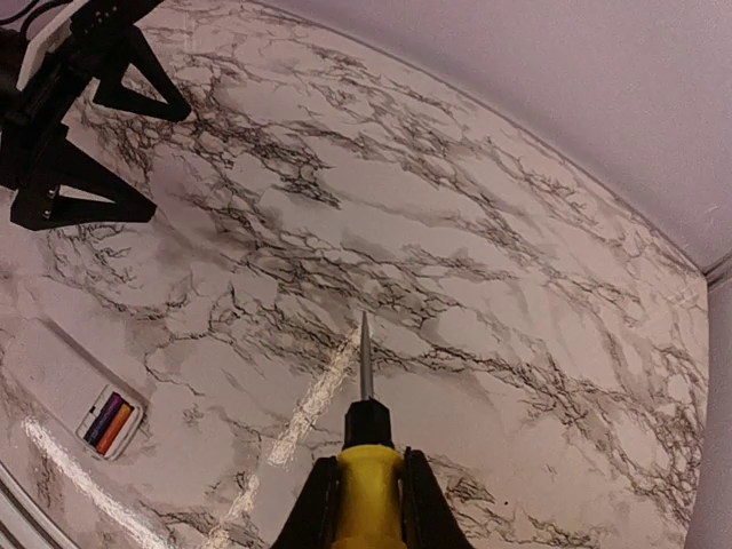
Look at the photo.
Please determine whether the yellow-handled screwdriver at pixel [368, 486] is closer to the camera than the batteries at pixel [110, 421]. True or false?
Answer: true
